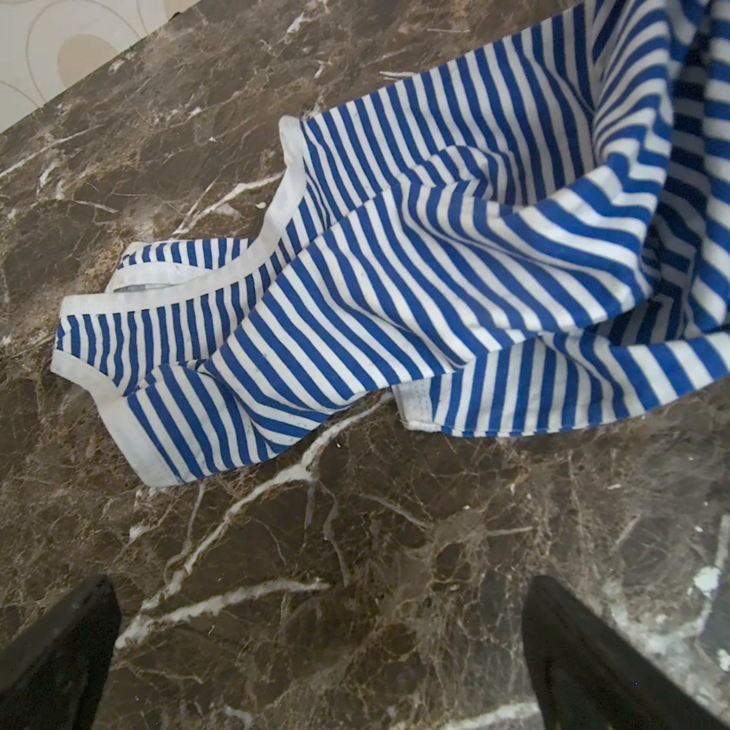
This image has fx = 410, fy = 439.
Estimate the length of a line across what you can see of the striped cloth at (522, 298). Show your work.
True size ≈ 18.2 cm
Edges: (435, 69), (572, 428)
Size in pixels = √((572 - 435)² + (428 - 69)²) = 384 px
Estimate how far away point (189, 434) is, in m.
0.206
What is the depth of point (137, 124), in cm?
30.9
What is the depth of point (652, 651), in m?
0.144
